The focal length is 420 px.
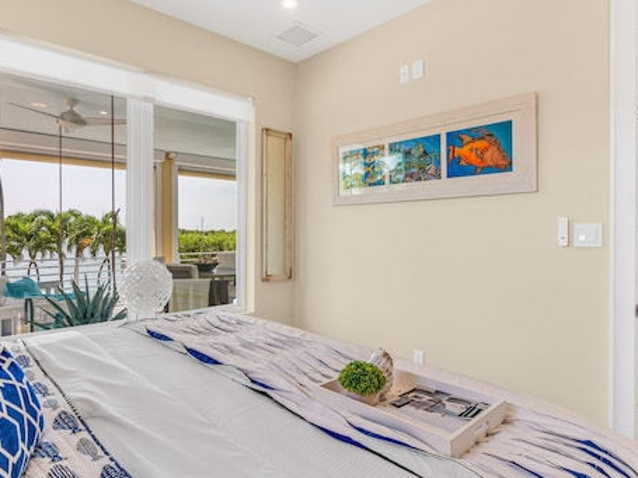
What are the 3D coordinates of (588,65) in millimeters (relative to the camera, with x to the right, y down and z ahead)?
(1298, -843, 2107)

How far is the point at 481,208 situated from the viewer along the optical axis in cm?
250

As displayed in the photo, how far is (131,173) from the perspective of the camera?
2.73 meters

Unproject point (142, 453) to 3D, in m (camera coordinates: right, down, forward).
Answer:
(-0.34, 0.41, 0.79)

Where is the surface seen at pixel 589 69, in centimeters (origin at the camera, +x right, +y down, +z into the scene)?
(130, -82, 210)

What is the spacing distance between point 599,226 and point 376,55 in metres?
1.80

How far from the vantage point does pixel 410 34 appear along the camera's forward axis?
110 inches

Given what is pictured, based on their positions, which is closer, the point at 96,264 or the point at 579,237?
the point at 579,237

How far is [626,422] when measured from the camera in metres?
2.01

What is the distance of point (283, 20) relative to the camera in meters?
2.86

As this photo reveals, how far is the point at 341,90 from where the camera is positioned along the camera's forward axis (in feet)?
10.6

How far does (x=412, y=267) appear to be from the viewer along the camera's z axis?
2.81 meters

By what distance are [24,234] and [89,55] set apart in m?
1.12

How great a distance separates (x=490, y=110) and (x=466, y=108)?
0.15m

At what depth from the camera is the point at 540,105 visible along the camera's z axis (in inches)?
89.4

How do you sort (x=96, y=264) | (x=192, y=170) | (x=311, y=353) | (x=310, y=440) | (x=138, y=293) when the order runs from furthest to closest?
(x=192, y=170), (x=96, y=264), (x=138, y=293), (x=311, y=353), (x=310, y=440)

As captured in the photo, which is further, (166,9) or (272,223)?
(272,223)

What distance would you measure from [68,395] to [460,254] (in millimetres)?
2164

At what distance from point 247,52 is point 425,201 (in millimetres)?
1793

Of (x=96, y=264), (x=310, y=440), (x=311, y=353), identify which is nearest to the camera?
(x=310, y=440)

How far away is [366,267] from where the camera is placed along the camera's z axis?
10.1 ft

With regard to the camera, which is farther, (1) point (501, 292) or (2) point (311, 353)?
(1) point (501, 292)

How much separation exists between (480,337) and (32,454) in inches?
90.0
